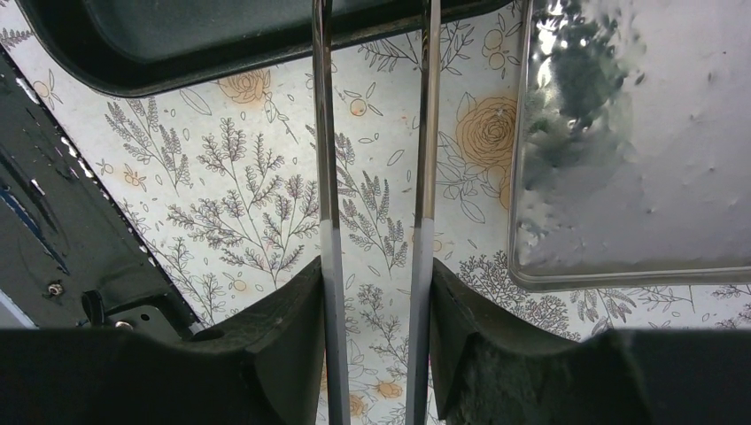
From the wrist camera, does the tray @ x=632, y=173 show up left or right of the gripper?
A. right B. left
Answer: A
Along the approach direction, how far must the gripper still advance to reach the tray @ x=632, y=173?
A. 7.7 cm B. 15.2 cm
Answer: A
